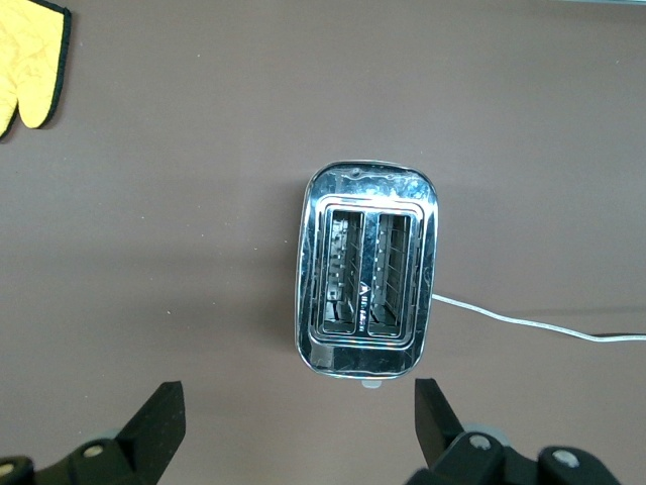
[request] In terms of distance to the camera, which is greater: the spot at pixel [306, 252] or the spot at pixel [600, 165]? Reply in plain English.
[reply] Probably the spot at pixel [600, 165].
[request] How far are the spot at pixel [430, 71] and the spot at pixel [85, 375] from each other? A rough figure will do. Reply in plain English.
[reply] I'd say 73 cm.
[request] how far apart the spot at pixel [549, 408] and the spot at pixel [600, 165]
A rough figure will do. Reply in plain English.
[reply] 41 cm or so.
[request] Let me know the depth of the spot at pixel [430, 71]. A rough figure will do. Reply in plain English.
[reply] It's about 60 cm away.
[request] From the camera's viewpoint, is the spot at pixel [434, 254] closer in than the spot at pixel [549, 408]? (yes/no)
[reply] Yes.
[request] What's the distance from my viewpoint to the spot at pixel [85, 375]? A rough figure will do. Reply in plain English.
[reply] 62 cm, roughly.
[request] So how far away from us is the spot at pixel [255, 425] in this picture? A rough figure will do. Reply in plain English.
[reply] 64 cm.
